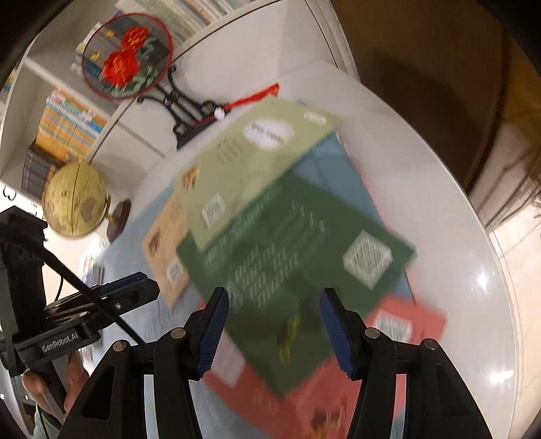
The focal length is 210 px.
viewer distance to the point at (294, 196): 22 cm.
farther from lens, the point at (305, 372) or the fan stand at (183, 111): The fan stand at (183, 111).
camera distance the point at (160, 318) minus the point at (187, 397): 23 cm.
nearer of the point at (287, 389) and the point at (347, 88): The point at (287, 389).
